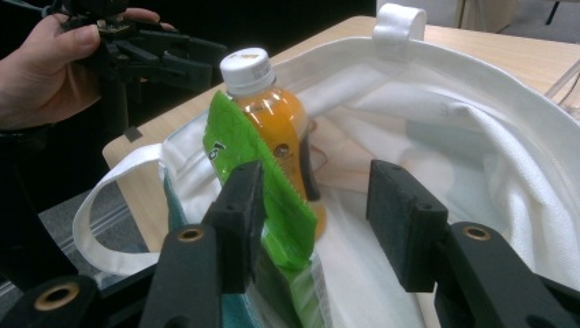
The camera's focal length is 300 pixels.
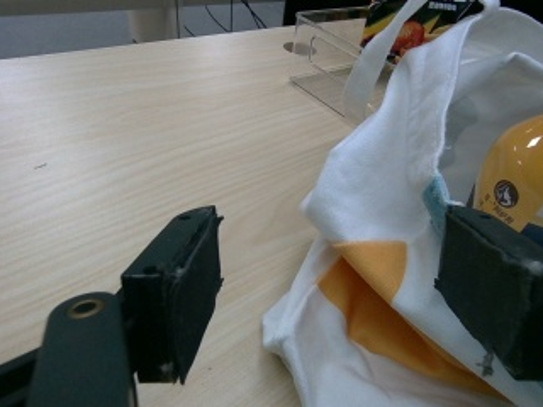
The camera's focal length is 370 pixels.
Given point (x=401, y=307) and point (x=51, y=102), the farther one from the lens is point (x=51, y=102).
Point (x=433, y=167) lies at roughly 12.8 centimeters from the camera.
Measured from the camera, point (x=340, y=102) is 42.2 centimeters away.
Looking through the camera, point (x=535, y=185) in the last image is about 13.1 centimeters away.
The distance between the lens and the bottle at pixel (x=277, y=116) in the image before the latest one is 18.6 centimeters.
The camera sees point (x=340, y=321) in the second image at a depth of 19.7 centimeters.
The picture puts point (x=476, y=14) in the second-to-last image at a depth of 151.6 centimeters.
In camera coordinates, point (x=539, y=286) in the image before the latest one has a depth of 5.2 centimeters.
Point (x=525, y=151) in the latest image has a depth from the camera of 13.7 centimeters.
